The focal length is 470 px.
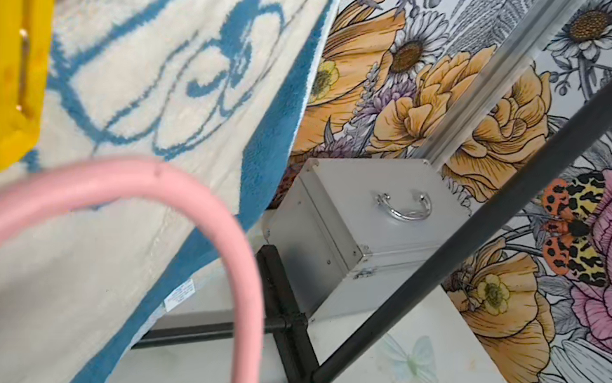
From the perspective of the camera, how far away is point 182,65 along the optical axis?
0.153m

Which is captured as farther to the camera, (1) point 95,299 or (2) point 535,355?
(2) point 535,355

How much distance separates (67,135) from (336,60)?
0.561 metres

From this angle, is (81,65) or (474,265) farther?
(474,265)

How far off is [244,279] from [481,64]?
2.711ft

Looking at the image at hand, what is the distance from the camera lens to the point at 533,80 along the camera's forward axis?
2.654ft

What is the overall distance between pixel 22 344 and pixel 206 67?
121 millimetres

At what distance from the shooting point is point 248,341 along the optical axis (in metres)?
0.078

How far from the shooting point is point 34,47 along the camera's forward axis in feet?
0.244

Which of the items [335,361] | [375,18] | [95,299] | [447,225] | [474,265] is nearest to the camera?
[95,299]

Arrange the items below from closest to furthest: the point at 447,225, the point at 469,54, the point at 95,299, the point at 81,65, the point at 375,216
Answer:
the point at 81,65, the point at 95,299, the point at 375,216, the point at 447,225, the point at 469,54

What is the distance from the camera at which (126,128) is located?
0.447 ft

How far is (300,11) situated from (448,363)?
668mm

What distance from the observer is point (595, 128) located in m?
0.353

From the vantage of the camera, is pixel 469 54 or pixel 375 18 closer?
pixel 375 18

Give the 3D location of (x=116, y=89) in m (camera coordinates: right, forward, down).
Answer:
(-0.050, 0.117, -0.025)

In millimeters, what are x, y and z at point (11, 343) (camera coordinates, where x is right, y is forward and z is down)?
(-106, 157, 51)

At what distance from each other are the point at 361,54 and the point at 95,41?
585 millimetres

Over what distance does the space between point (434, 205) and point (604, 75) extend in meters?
0.292

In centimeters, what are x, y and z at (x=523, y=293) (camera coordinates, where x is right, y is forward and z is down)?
(34.9, 84.3, 15.5)

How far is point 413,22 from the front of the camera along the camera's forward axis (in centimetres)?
65.9

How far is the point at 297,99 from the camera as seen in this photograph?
14.73 inches

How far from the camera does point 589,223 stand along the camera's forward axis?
2.510ft
